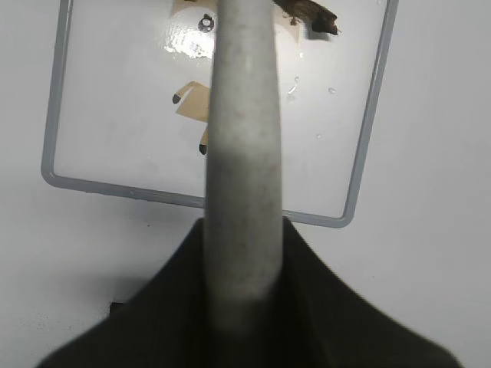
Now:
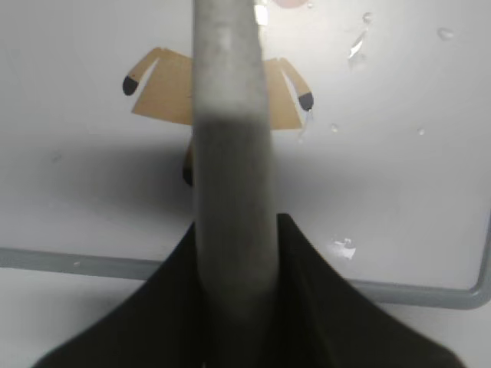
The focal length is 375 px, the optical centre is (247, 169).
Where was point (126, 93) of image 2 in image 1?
[174, 103]
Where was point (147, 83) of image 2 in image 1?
[185, 98]
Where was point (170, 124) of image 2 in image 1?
[195, 120]
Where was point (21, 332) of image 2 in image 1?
[87, 236]
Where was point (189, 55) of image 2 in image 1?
[209, 87]
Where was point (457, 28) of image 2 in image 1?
[336, 89]
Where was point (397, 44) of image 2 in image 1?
[309, 93]
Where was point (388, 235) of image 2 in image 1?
[301, 187]
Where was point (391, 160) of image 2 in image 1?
[304, 149]
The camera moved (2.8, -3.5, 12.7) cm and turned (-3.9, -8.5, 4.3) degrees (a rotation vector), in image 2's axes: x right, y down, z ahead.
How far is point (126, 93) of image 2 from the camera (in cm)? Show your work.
In image 1: (174, 103)
Lens distortion: small
Without the rotation = (174, 103) rotated by (3.9, 8.5, -4.3) degrees = (224, 81)
Parallax in x = 224 - 126 = 98 px
Pixels from centre = 224 - 247 = -23 px
Depth = (focal length * move right - pixels from centre * move ahead) / parallax = (375 * 2.8 - (-23) * 12.7) / 98 = (1050 - (-292.1)) / 98 = 1342.1 / 98 = 13.7 cm
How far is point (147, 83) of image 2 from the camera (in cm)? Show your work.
In image 1: (185, 98)
Lens distortion: small
Without the rotation = (185, 98) rotated by (3.9, 8.5, -4.3) degrees = (235, 75)
Parallax in x = 235 - 147 = 88 px
Pixels from centre = 235 - 247 = -12 px
Depth = (focal length * move right - pixels from centre * move ahead) / parallax = (375 * 2.8 - (-12) * 12.7) / 88 = (1050 - (-152.4)) / 88 = 1202.4 / 88 = 13.7 cm
